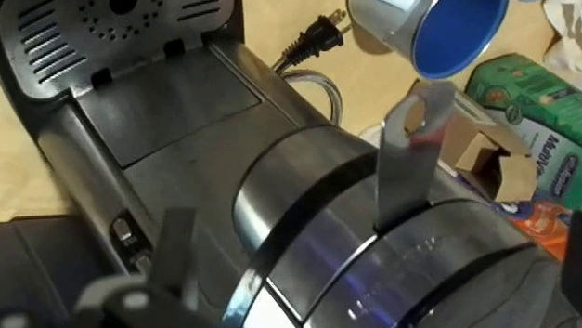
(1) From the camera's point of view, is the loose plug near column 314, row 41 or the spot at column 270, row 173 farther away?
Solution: the loose plug near column 314, row 41
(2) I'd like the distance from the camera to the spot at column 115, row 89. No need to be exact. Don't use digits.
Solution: four hundred thirty millimetres
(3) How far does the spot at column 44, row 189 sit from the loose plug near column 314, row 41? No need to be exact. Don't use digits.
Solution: two hundred thirty-six millimetres
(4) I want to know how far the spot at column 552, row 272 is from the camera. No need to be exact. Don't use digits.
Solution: two hundred forty-eight millimetres
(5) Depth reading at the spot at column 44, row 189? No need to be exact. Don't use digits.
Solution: four hundred eighty-six millimetres
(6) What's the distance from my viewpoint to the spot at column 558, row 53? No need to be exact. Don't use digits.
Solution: seven hundred ninety-eight millimetres
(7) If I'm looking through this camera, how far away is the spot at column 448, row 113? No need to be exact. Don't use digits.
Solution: two hundred five millimetres
